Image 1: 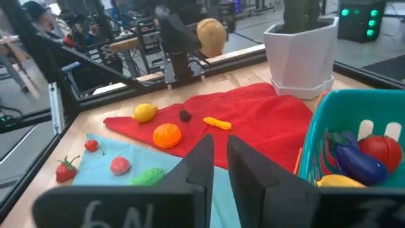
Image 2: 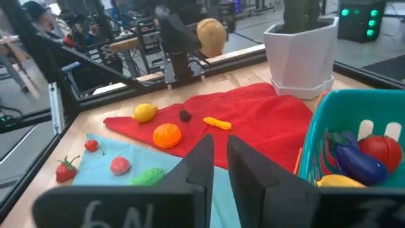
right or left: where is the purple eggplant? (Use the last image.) right
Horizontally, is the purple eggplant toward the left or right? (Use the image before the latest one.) right
